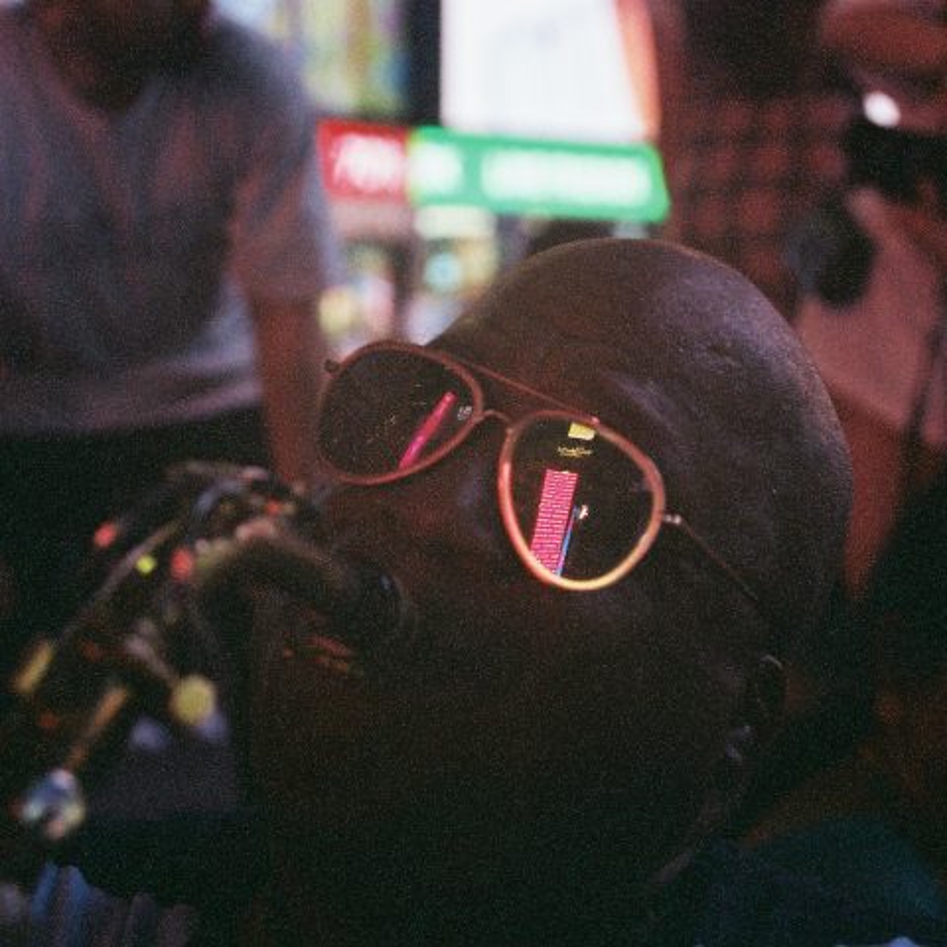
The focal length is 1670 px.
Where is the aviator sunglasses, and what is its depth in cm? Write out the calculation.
Location: (537, 468)
Edge pixels: (328, 369), (758, 598)
Size in pixels = sqrt((758 - 328)^2 + (598 - 369)^2) = 487 px
Actual size: about 14.3 cm
Distance = focal length * actual size / size in pixels = 1670 * 14.3 / 487 = 49.0 cm
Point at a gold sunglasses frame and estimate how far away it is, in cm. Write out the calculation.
Location: (506, 468)
Edge pixels: (328, 362), (774, 622)
Size in pixels = sqrt((774 - 328)^2 + (622 - 362)^2) = 516 px
Actual size: about 15.0 cm
Distance = focal length * actual size / size in pixels = 1670 * 15.0 / 516 = 48.5 cm
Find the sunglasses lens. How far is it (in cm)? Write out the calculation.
Location: (577, 498)
Edge pixels: (537, 419), (612, 569)
Size in pixels = sqrt((612 - 537)^2 + (569 - 419)^2) = 168 px
Actual size: about 4.9 cm
Distance = focal length * actual size / size in pixels = 1670 * 4.9 / 168 = 48.7 cm
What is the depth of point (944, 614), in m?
0.66
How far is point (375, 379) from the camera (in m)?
0.52
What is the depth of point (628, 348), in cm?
51.4
